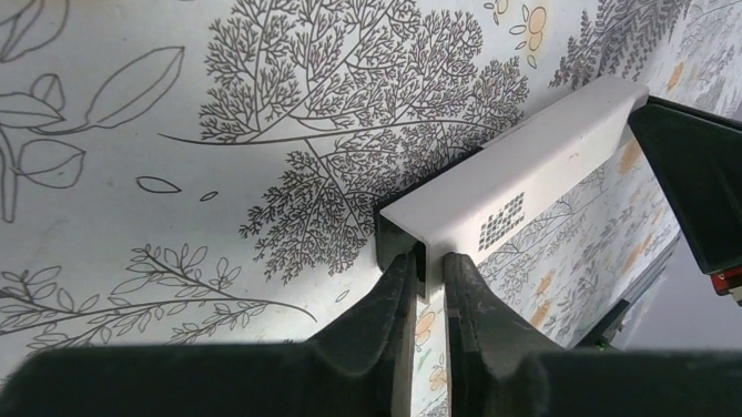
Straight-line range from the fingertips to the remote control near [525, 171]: 0.05 metres.
